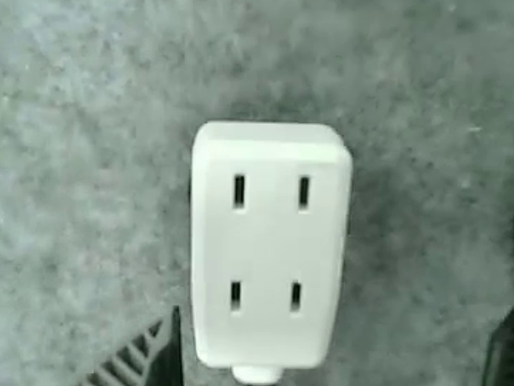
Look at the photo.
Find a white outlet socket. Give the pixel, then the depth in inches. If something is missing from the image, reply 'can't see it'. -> [271, 247], 4.3 in
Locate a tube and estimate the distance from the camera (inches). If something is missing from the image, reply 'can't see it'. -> can't see it
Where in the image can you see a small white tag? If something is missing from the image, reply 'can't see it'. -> can't see it
